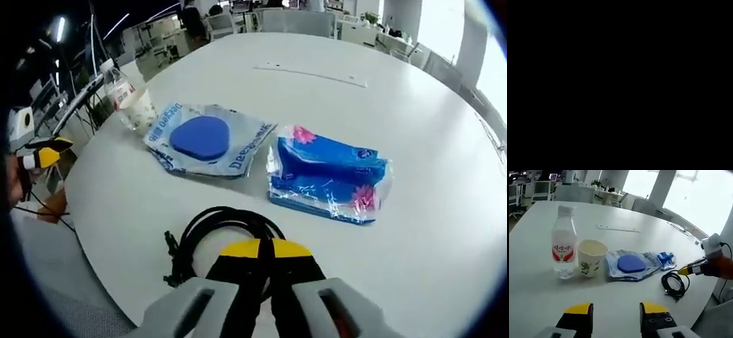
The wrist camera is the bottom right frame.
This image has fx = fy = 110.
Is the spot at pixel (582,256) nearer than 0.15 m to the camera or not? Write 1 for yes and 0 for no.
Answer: 0
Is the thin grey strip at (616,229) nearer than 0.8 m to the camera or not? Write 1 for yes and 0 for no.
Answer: 1
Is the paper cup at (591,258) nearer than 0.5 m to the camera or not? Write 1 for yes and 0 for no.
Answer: 1
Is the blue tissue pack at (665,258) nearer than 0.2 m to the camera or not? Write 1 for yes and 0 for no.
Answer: 0
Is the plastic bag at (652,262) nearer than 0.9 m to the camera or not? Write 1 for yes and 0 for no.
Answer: 1
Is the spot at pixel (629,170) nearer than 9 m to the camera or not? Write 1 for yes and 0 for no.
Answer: 1
